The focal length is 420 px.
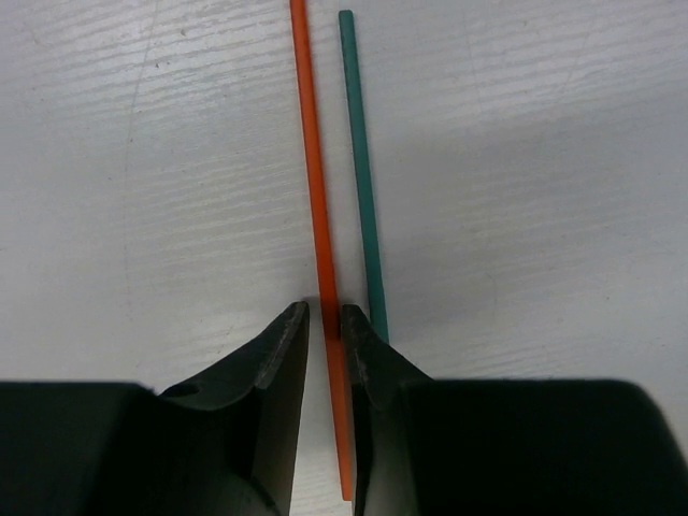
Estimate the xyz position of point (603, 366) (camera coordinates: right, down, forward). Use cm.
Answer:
(9.9, 3.8, 15.6)

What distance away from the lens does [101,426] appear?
0.123 feet

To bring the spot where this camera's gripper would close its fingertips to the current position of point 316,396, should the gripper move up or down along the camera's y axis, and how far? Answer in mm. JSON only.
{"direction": "down", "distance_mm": 34}

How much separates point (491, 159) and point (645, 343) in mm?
92

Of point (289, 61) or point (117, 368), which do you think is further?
point (117, 368)

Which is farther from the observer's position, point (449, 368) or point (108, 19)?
point (449, 368)

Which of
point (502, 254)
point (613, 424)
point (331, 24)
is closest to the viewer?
point (613, 424)

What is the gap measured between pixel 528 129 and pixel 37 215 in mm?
162

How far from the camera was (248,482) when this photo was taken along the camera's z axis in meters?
0.081

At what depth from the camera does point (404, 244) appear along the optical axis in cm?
14.1

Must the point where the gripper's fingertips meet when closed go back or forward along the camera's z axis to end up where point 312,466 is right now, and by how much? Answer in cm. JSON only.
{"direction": "forward", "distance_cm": 2.4}

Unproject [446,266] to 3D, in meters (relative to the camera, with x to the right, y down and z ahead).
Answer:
(0.036, 0.000, 0.143)

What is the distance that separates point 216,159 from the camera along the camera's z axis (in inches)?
5.21

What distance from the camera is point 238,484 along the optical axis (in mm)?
73

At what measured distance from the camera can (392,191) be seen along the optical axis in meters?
0.135

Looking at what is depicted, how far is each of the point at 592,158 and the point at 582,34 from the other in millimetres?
36

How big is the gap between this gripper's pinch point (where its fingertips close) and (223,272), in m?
0.038

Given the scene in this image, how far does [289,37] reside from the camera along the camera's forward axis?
0.121 metres

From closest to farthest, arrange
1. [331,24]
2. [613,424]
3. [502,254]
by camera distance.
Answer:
[613,424] < [331,24] < [502,254]

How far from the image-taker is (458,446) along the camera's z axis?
0.032 m

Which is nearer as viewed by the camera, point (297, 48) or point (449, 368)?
point (297, 48)

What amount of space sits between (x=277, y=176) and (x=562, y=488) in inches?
4.69

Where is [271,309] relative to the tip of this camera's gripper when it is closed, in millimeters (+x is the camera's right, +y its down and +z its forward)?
(-19, -1, 0)

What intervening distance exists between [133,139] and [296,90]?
0.175 ft

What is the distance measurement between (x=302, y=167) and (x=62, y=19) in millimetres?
80

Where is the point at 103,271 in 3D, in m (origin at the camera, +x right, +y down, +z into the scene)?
(-0.083, 0.002, 0.146)

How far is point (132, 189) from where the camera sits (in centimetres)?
13.6
